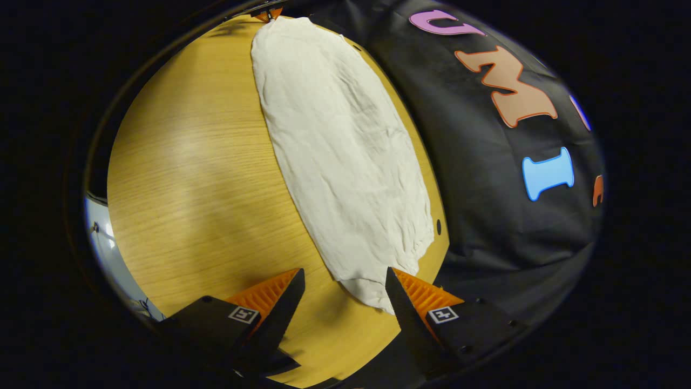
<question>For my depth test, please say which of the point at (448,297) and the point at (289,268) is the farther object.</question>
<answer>the point at (289,268)</answer>
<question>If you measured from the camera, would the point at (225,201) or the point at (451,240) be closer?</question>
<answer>the point at (225,201)</answer>
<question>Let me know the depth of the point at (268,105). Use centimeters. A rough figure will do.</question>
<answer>14 cm</answer>
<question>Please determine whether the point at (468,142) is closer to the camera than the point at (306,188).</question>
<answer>no</answer>
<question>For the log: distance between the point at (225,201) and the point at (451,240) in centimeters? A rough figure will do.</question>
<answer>73 cm</answer>
